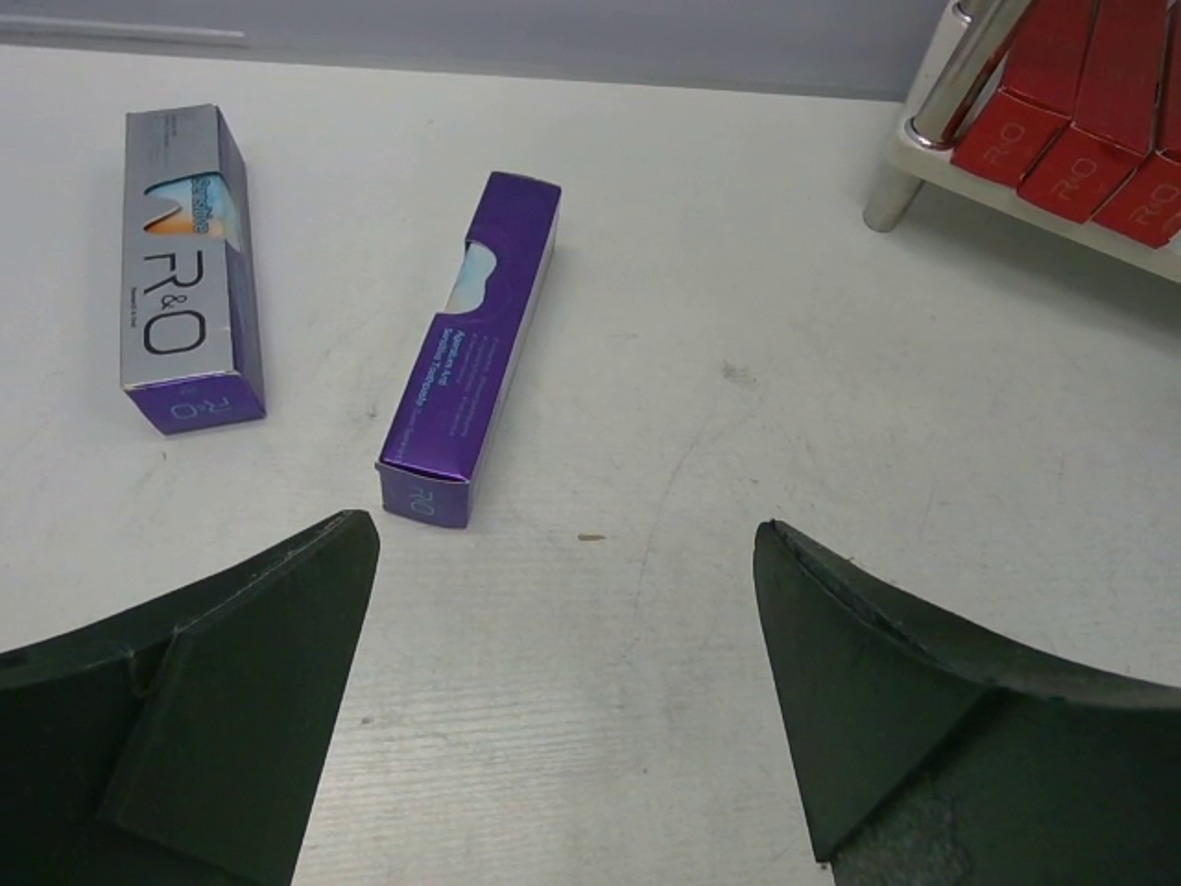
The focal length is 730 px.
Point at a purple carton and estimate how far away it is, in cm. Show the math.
Location: (445, 419)
Endpoints: (426, 334), (516, 362)
Size in the image = sqrt((516 - 426)^2 + (362 - 334)^2) = 94 px
True size ≈ 4.2 cm
Depth = focal length * true size / size in the image = 730 * 4.2 / 94 = 32.6 cm
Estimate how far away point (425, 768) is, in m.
0.28
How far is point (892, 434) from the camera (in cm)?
39.2
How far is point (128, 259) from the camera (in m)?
0.34
